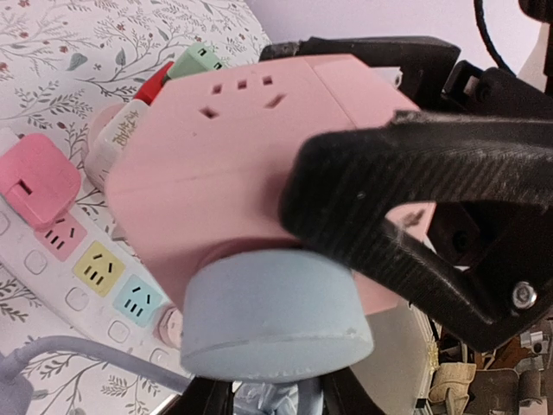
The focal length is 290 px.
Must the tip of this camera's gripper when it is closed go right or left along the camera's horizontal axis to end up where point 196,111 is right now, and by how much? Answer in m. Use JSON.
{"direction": "left", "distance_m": 0.016}

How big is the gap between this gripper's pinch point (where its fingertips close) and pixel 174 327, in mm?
160

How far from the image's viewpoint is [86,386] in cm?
17.8

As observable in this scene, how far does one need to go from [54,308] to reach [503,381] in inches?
84.69

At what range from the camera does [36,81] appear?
0.216 metres

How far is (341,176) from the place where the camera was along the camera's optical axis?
36 millimetres

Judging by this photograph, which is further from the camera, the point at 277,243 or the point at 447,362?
the point at 447,362

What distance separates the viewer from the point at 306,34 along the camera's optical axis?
0.604m

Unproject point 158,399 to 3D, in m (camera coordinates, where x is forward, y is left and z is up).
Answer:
(0.217, 0.107, -0.181)

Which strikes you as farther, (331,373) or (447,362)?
(447,362)

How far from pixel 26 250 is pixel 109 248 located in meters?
0.070

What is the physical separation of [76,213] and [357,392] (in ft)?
0.749

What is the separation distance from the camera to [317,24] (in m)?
0.582

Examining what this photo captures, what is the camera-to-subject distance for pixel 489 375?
1305 millimetres

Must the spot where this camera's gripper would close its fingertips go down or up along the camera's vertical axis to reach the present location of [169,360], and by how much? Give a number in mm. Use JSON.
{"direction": "down", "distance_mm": 81}

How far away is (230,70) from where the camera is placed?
0.256 ft

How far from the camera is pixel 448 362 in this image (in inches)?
58.11

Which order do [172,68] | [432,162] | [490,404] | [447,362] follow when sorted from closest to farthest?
[432,162]
[172,68]
[490,404]
[447,362]

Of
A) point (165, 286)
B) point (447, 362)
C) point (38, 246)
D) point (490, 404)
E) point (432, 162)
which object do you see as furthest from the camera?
point (447, 362)

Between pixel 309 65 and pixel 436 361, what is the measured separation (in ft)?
3.040

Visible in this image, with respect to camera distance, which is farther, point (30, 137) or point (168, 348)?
point (168, 348)

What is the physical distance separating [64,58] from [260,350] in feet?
1.186

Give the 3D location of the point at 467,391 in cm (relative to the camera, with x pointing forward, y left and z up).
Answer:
(122.0, -113.3, -109.8)

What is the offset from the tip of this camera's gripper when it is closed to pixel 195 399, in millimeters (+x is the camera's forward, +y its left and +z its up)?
(-33, 20, 5)

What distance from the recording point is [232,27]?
50.3cm

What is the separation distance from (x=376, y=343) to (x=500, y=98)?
0.543m

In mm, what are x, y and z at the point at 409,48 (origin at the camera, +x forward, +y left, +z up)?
(87, -47, 54)
